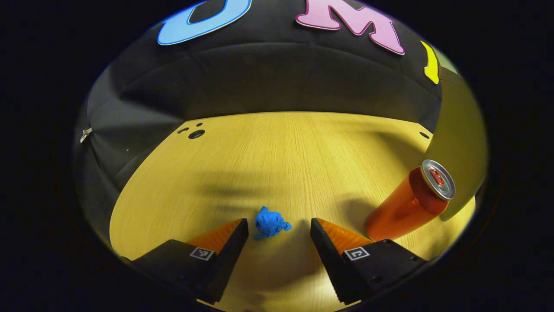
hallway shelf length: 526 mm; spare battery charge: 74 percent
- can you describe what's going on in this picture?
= a two-fingered gripper is reaching over a light wooden table, with a small crumpled-looking item between its fingers and a drink can off to the right. behind the table is a dark padded-looking surface with big colourful letters on it. the view is round and distorted, with black around the edges.
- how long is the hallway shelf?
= 526 mm
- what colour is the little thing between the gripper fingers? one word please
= blue
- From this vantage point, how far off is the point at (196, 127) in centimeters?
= 38.8
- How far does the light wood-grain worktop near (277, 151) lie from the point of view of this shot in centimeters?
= 27.1
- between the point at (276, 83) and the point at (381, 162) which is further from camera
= point at (276, 83)
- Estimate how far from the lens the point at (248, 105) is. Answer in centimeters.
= 38.2
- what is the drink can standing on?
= it's on the wooden table.
